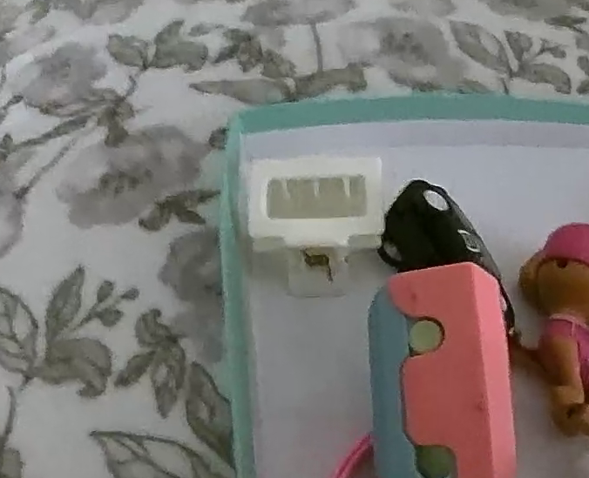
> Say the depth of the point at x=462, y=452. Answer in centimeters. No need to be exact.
13
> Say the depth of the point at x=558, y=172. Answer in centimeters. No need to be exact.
24
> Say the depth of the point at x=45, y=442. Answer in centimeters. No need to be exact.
19
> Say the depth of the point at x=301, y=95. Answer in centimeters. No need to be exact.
28
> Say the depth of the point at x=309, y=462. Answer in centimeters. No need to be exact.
17
